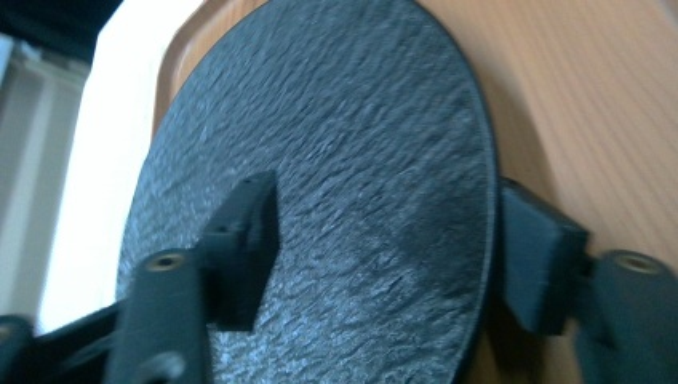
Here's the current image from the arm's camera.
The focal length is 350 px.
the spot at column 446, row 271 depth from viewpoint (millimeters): 101
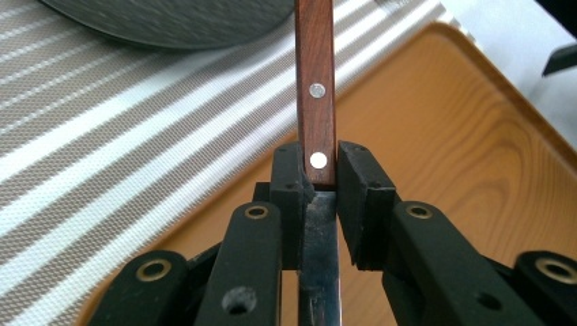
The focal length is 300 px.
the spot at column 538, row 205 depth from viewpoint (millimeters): 253
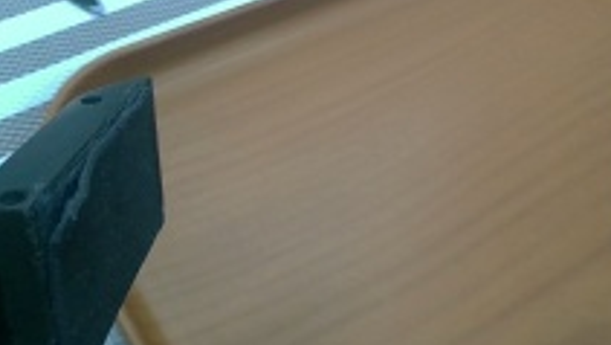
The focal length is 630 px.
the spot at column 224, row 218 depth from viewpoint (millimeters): 172
